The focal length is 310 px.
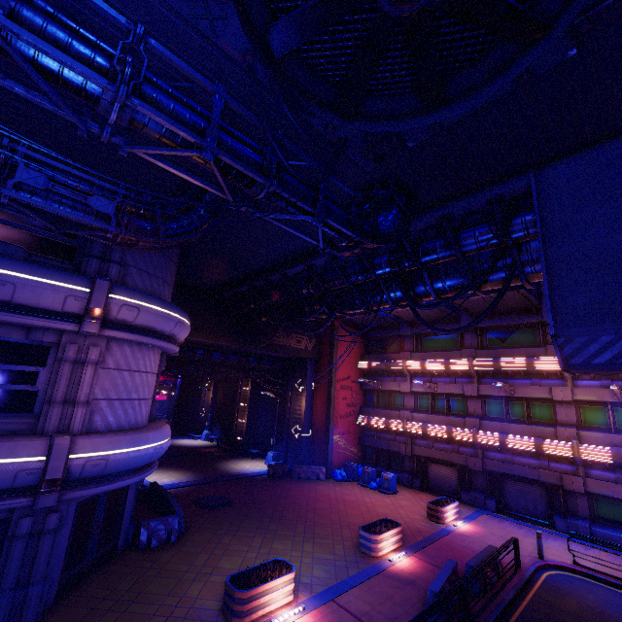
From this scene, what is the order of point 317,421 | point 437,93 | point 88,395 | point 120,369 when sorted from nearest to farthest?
point 437,93
point 88,395
point 120,369
point 317,421

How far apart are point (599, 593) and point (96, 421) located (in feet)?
63.3

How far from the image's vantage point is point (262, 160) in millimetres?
5852

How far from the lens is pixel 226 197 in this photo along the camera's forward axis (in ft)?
20.3

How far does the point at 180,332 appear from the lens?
501 inches

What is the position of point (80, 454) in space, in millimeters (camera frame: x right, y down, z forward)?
(-6546, 4066, 8820)

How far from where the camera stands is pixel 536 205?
8.12 meters

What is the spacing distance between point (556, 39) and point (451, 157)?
3.88 m

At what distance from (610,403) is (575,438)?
8.57 feet

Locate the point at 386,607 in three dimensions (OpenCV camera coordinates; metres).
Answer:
(2.38, 9.38, 9.82)

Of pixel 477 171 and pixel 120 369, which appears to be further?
pixel 120 369

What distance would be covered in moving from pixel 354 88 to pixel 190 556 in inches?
621

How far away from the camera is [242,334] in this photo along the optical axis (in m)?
22.9

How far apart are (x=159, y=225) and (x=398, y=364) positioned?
845 inches

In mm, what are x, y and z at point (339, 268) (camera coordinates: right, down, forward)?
(1285, -1895, 13938)

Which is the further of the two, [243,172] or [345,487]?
[345,487]

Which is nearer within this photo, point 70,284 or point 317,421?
point 70,284

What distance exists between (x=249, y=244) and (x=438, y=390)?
1779 cm

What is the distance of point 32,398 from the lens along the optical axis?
919 cm

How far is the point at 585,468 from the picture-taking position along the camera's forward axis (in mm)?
16922

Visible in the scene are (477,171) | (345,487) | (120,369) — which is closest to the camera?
(477,171)

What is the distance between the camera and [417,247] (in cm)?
1183

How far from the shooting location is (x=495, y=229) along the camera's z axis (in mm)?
9844
